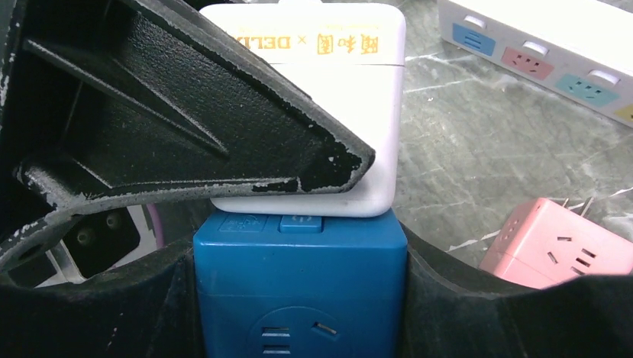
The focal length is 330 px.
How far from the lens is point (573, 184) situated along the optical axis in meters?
0.247

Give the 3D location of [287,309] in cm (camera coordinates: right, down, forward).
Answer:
(-0.8, 3.5, 9.0)

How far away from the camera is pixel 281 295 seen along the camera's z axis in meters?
0.089

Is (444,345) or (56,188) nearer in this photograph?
(444,345)

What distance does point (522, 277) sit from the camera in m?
0.201

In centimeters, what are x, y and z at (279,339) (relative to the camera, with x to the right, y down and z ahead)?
(-1.0, 4.4, 9.1)

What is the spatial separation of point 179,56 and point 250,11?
0.023 metres

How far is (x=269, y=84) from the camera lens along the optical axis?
7.6 centimetres

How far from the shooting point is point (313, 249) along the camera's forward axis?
0.284ft

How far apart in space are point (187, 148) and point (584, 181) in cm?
28.5

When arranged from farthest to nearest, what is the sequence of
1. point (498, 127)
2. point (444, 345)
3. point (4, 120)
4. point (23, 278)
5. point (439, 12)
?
point (498, 127)
point (439, 12)
point (23, 278)
point (4, 120)
point (444, 345)

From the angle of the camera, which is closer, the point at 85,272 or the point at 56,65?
the point at 56,65

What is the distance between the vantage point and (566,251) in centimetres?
19.6

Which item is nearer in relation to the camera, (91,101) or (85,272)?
(91,101)

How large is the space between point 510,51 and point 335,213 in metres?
0.216

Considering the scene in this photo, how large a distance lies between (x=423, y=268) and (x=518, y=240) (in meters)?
0.162

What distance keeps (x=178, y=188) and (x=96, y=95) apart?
34 millimetres

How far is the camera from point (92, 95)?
9.0 cm

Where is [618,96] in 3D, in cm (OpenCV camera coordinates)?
(19.1, -5.2, 20.4)

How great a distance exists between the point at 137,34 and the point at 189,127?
1.01 inches

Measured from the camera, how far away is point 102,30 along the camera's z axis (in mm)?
82

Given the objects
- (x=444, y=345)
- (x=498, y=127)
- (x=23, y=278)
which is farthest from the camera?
(x=498, y=127)

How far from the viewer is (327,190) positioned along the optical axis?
81 millimetres
